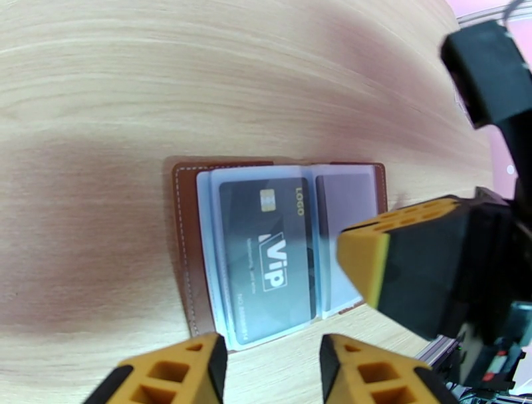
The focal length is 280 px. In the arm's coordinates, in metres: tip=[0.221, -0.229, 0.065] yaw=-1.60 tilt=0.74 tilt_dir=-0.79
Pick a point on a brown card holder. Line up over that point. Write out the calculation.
Brown card holder: at (191, 275)
Spot straight below the gripper: (218, 307)
Gap right in the picture ~ -0.010 m
Gap up in the picture ~ 0.016 m
Picture right, in the arm's axes = (cos(yaw), sin(yaw)) = (cos(-1.60), sin(-1.60)) = (-0.029, -1.000)
Picture up, in the arm's axes = (-sin(yaw), cos(yaw)) = (1.000, -0.029)
Move = gap right * picture right + gap up * picture up = -0.010 * (-0.029, -1.000) + 0.016 * (1.000, -0.029) = (0.016, 0.010) m
Goal = tip + move = (0.221, -0.229) + (0.016, 0.010) = (0.237, -0.219) m
Distance to move = sqrt(0.016**2 + 0.010**2) = 0.019 m
Lined up before the move (within 0.02 m)? 0.019 < 0.02, so yes
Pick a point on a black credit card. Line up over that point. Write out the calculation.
Black credit card: at (265, 212)
Spot straight below the gripper: (218, 307)
Gap right in the picture ~ 0.025 m
Gap up in the picture ~ 0.048 m
Picture right, in the arm's axes = (cos(yaw), sin(yaw)) = (cos(-1.60), sin(-1.60)) = (-0.029, -1.000)
Picture up, in the arm's axes = (-sin(yaw), cos(yaw)) = (1.000, -0.029)
Move = gap right * picture right + gap up * picture up = 0.025 * (-0.029, -1.000) + 0.048 * (1.000, -0.029) = (0.047, -0.026) m
Goal = tip + move = (0.221, -0.229) + (0.047, -0.026) = (0.268, -0.255) m
Distance to move = sqrt(0.047**2 + (-0.026)**2) = 0.054 m
Lined up before the move (within 0.02 m)? 0.054 >= 0.02, so no
